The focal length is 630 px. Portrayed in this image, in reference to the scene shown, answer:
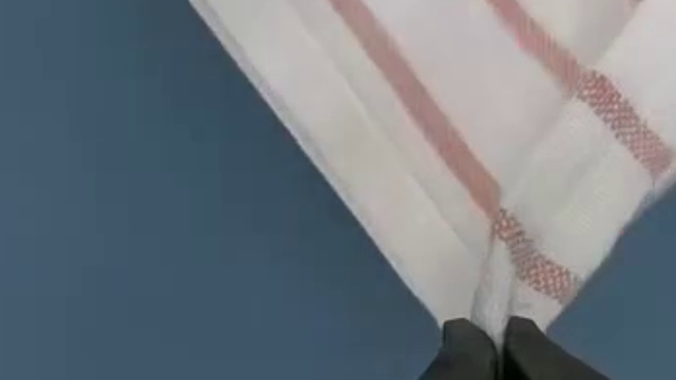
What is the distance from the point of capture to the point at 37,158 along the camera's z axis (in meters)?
0.16

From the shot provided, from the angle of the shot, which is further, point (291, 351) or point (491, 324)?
point (291, 351)

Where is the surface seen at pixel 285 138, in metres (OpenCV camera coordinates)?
(-0.012, -0.013, 0.166)

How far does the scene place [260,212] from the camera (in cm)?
16.7

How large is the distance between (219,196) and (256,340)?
0.04 m

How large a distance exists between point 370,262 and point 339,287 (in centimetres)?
1.1

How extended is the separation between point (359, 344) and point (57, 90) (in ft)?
0.32

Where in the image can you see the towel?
[489, 289]

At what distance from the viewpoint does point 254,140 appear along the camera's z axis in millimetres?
165

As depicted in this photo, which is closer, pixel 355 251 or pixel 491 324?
pixel 491 324

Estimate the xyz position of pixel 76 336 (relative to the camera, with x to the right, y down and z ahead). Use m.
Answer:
(-0.064, 0.037, 0.165)

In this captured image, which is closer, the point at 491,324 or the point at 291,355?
the point at 491,324

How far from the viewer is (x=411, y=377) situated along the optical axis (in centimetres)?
17.8

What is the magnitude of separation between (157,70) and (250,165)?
0.03 m

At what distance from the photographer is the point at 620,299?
0.601 ft

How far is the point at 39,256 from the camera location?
0.532 ft

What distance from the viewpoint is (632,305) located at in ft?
0.60

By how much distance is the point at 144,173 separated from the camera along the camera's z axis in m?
0.16
